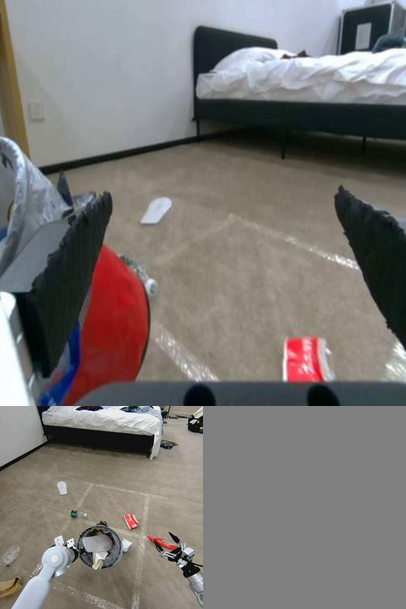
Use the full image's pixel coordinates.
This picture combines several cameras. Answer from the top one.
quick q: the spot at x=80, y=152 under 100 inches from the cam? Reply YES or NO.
YES
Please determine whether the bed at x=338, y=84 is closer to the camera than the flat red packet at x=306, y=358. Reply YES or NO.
NO
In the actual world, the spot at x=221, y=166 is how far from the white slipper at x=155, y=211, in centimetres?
Going straight from the spot at x=221, y=166 to the white slipper at x=155, y=211 covers 81.2 centimetres.
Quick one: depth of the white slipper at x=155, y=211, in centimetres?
The estimated depth of the white slipper at x=155, y=211 from the camera is 130.2 centimetres.
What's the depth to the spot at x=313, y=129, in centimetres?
The spot at x=313, y=129 has a depth from the camera of 195.0 centimetres.
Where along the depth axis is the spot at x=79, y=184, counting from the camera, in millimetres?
The spot at x=79, y=184 appears at a camera distance of 1717 millimetres.
